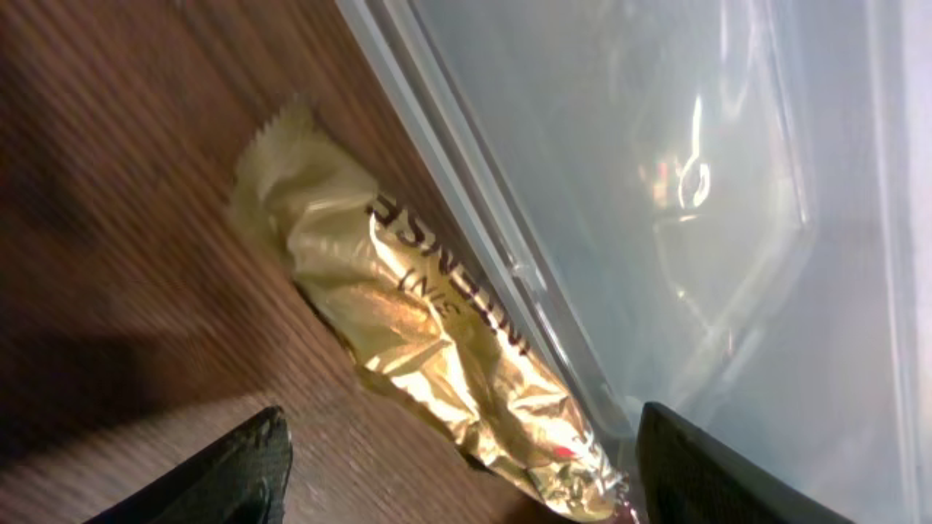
<question>Gripper needs to face the crumpled gold-brown wrapper at <421, 328>. What's the shift across and up/down (cm)? Leave out the unit. Use signs: + is right and up.</question>
<answer>(-1.0, 1.0)</answer>
<question>If the end effector travels 1.2 cm straight along where it's pointed, does it stop short of the crumpled gold-brown wrapper at <421, 328>?</question>
<answer>Yes</answer>
